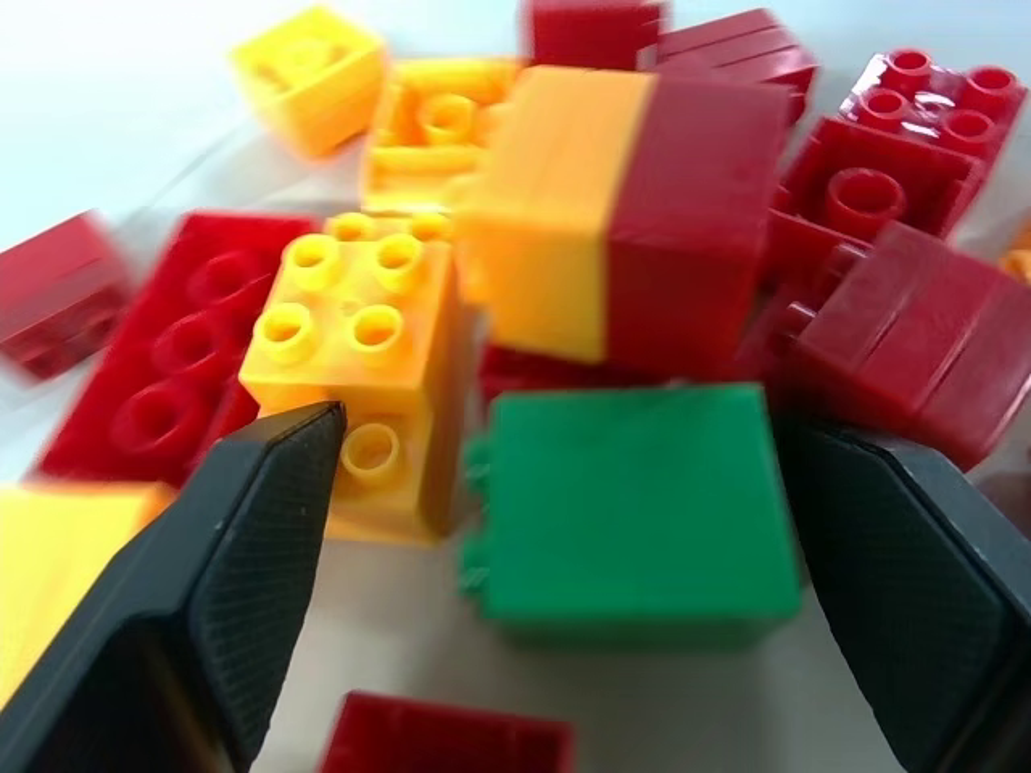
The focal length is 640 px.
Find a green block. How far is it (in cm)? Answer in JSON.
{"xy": [635, 530], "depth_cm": 8.2}
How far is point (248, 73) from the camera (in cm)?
16.7
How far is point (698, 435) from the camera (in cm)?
8.7
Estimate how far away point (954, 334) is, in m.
0.089
